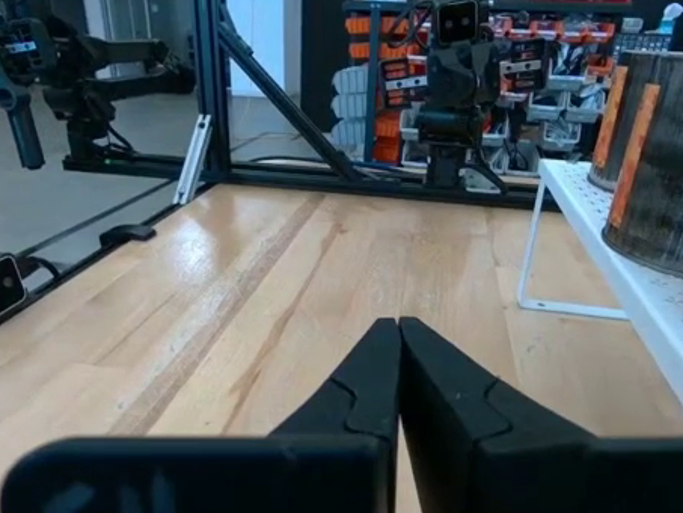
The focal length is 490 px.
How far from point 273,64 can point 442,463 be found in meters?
5.173

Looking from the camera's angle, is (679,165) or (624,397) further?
(624,397)

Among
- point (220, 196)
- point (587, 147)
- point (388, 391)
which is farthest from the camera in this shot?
point (587, 147)

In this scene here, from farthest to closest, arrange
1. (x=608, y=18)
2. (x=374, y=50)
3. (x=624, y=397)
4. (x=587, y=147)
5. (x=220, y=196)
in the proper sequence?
(x=374, y=50) → (x=587, y=147) → (x=608, y=18) → (x=220, y=196) → (x=624, y=397)

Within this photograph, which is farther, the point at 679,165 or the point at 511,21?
the point at 511,21

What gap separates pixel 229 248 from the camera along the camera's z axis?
1.879 ft

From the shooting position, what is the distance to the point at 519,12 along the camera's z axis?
6.731 ft

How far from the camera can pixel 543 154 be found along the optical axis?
7.388ft

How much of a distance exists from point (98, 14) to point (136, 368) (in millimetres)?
6260

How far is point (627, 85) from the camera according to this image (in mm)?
307

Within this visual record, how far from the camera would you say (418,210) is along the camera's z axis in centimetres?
70.6

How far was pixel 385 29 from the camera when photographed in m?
2.570

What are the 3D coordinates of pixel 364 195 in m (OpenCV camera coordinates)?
(0.035, -0.095, 0.765)

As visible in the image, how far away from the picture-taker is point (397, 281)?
1.651 feet

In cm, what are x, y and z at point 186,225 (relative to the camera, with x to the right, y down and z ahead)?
(-20.1, -4.0, 63.5)

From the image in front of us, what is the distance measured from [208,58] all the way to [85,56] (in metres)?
0.193

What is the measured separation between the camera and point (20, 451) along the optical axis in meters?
0.297

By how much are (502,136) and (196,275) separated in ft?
6.688

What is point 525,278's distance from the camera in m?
0.462

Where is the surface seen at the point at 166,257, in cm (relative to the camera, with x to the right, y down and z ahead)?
(-19.4, 0.1, 54.2)

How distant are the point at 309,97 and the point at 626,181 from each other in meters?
4.466

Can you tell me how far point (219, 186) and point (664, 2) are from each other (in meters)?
4.972

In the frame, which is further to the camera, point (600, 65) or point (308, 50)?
point (308, 50)
